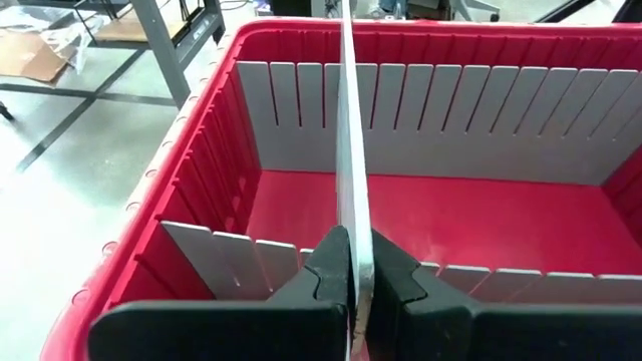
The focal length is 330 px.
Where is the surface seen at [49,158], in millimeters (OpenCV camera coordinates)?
(-1449, -129, 1703)

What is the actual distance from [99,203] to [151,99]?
79.3 centimetres

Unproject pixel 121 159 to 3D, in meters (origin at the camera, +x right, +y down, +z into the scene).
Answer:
(-1.048, -0.121, 1.681)

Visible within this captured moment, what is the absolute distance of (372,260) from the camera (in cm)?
7.4

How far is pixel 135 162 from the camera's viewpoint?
5.451 feet

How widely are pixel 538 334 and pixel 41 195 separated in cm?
204.2

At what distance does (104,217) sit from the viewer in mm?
1451

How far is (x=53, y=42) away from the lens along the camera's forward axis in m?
1.59

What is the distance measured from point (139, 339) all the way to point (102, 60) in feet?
9.60

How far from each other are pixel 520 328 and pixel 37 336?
1.58 metres

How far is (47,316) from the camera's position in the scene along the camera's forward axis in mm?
1170

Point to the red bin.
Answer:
(210, 90)

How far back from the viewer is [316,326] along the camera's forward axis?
0.03 meters

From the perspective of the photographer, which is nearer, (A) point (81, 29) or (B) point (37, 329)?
(B) point (37, 329)

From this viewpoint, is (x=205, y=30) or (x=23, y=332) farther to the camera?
(x=205, y=30)

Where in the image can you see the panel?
(350, 150)

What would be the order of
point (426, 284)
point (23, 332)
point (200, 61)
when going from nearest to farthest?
point (426, 284) < point (23, 332) < point (200, 61)

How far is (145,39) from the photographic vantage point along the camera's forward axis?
5.025ft

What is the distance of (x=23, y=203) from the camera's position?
1.51 m
